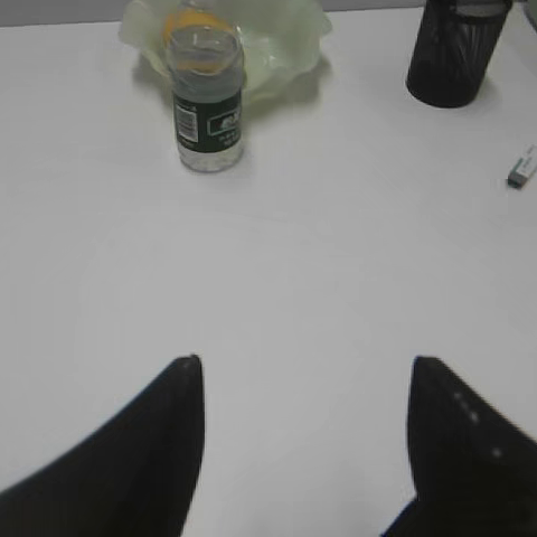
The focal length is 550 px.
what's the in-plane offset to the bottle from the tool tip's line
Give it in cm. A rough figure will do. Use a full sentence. Aligning the claw with the bottle in the end effector's frame takes 7 cm left and 6 cm up.
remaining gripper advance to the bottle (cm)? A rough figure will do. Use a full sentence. In the pointing direction, the distance still to close between the jaws and the bottle is 34 cm.
